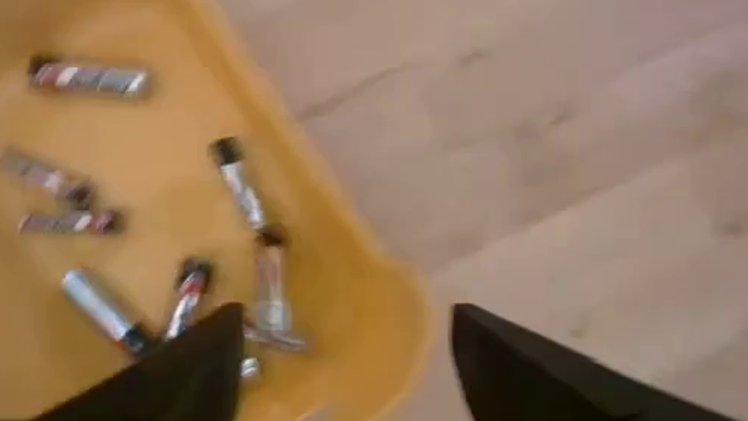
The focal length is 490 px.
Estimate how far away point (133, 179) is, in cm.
21.6
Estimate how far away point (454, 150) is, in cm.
22.0
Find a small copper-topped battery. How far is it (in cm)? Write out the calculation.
Location: (70, 187)
Opposite edges: (1, 153), (91, 198)
Span in the image = √((91 - 1)² + (198 - 153)²) = 101 px
Physical span ≈ 4.4 cm
Depth = focal length · physical span / span in the image = 490 · 4.4 / 101 = 21.3 cm
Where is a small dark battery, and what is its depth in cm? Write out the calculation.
Location: (57, 75)
Opposite edges: (28, 69), (148, 86)
Span in the image = √((148 - 28)² + (86 - 69)²) = 121 px
Physical span ≈ 5.1 cm
Depth = focal length · physical span / span in the image = 490 · 5.1 / 121 = 20.7 cm
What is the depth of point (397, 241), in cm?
22.1
